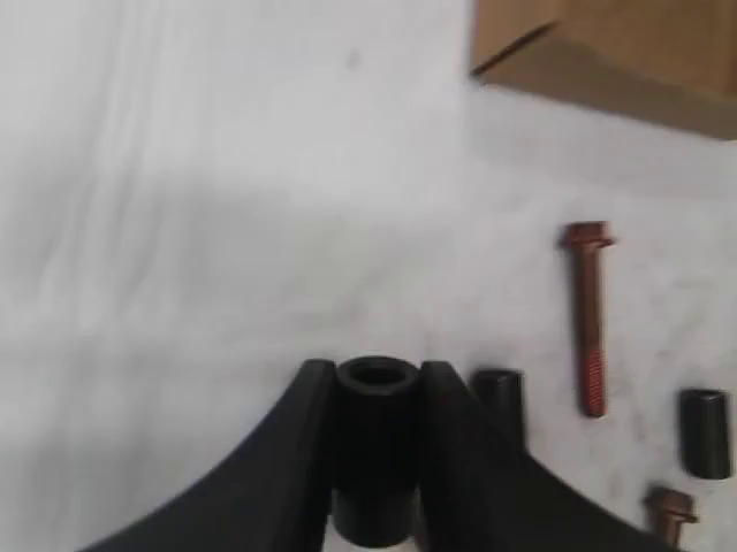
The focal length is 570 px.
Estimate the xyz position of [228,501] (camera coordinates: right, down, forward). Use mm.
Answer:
(-17, 30, 68)

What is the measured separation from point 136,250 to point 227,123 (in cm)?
4.6

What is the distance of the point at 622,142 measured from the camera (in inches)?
9.55

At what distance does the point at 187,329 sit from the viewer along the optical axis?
0.168 meters

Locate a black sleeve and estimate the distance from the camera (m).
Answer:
(375,459), 0.106 m

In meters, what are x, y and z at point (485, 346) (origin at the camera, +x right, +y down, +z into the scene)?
(0.043, 0.035, 0.210)

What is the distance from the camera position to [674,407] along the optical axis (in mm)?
247

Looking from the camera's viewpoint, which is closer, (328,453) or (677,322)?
(328,453)

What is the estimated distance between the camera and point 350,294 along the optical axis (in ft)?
0.622

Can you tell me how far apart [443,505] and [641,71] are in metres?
0.170

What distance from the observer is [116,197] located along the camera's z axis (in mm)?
162

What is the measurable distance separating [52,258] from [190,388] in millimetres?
52

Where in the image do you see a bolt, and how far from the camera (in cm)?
(589,317), 21.9 cm

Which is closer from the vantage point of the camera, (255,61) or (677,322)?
(255,61)

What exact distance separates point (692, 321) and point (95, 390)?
0.788 ft

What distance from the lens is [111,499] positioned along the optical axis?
0.520ft

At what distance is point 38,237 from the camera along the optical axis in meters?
0.154

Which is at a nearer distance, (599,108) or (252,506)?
(252,506)

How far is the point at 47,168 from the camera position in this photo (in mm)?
155
